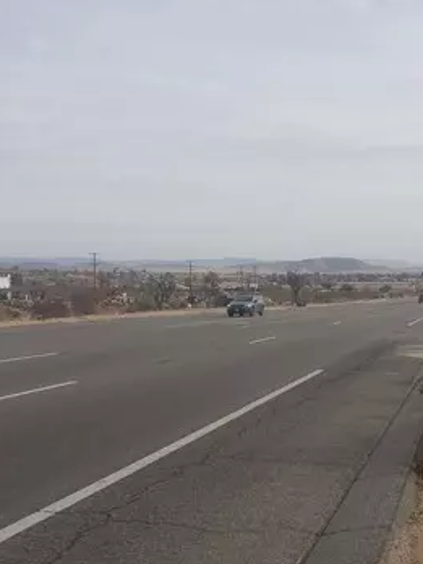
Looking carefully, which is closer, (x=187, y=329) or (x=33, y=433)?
(x=33, y=433)

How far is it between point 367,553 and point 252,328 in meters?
32.5

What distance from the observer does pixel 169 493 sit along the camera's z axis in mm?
8662

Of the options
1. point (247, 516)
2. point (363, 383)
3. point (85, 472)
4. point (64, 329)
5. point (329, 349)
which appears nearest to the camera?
point (247, 516)

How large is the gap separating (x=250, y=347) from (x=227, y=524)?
19.8 meters

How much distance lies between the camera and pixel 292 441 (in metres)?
11.7

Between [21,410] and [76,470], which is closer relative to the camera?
[76,470]

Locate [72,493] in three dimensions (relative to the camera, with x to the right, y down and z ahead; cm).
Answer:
(-126, 192, 856)

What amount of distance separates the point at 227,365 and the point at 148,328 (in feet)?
55.6

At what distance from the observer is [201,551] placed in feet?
22.6

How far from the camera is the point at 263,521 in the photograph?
784 centimetres

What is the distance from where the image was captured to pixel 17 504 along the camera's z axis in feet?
26.7

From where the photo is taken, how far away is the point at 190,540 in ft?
23.5

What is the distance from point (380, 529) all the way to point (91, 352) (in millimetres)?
17688

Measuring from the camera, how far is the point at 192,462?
1014 cm

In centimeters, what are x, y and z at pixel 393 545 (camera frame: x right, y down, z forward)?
(141, 204, 715)

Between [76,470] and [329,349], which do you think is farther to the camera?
[329,349]

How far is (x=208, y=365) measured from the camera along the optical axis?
21.5 meters

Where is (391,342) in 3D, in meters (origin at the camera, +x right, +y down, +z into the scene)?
(6.20, 2.09, 32.22)

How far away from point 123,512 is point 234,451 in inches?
124

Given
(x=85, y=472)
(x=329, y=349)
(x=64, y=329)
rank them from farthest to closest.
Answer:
(x=64, y=329)
(x=329, y=349)
(x=85, y=472)

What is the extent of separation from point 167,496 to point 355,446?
12.4ft

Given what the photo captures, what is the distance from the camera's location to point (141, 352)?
25.0 m
